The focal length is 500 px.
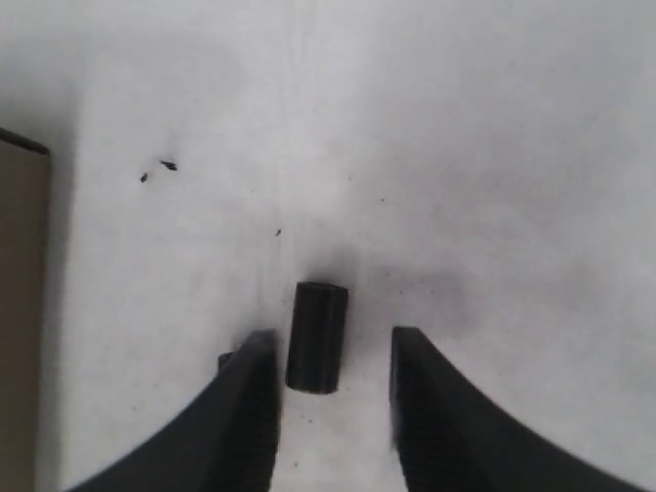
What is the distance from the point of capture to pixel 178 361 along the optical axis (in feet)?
0.58

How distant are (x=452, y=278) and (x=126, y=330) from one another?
0.12 metres

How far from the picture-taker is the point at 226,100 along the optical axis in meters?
0.18

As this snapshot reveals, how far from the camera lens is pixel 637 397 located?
168 millimetres

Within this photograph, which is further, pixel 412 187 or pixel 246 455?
pixel 412 187

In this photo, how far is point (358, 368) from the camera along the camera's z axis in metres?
0.17

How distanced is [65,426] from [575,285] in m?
0.18

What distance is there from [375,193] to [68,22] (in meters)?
0.13

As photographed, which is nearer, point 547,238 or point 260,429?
point 260,429

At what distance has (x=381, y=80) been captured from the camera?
181 millimetres

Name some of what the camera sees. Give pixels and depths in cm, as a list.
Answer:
- short black sleeve (316,336): 16.0 cm

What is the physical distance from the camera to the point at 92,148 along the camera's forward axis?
0.603 ft

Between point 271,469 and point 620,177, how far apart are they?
0.480 ft

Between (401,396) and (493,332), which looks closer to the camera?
(401,396)

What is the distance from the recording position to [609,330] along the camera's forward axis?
0.17m

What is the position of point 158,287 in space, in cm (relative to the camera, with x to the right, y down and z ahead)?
(-6.0, 2.2, 17.9)

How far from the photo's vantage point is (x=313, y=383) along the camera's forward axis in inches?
6.28

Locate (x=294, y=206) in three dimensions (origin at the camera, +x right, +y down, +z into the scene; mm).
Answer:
(-12, -6, 179)
